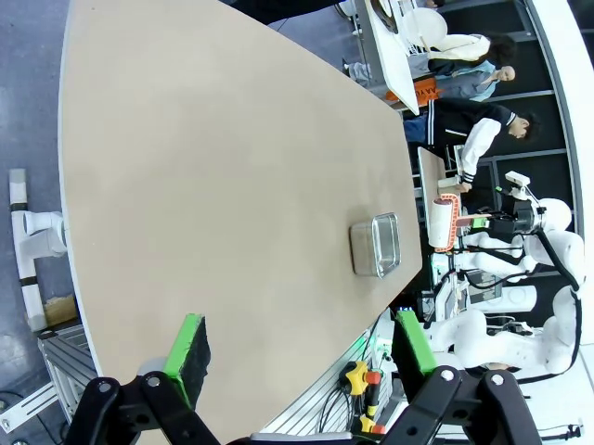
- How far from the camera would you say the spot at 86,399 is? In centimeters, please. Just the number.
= 8.5
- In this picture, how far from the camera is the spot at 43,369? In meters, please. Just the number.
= 0.768
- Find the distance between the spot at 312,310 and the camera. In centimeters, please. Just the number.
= 53.0
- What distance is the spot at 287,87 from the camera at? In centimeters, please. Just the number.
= 53.0
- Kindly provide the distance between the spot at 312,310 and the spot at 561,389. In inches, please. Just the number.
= 109.4
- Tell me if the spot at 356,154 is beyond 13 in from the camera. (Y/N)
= Y.
